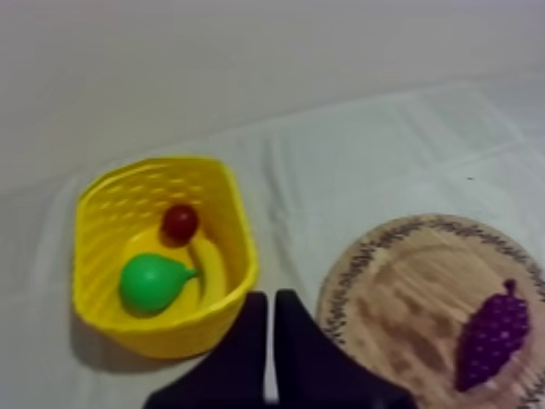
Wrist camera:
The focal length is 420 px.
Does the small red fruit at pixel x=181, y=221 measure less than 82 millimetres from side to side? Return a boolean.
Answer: True
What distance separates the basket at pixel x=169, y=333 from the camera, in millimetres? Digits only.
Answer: 384
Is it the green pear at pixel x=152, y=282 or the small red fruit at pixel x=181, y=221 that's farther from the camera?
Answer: small red fruit
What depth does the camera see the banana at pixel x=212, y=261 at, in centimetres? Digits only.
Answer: 50.7
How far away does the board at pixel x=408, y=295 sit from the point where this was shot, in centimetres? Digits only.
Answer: 47.7
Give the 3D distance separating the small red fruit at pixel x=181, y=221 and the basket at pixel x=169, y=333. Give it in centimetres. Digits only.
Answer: 17.6
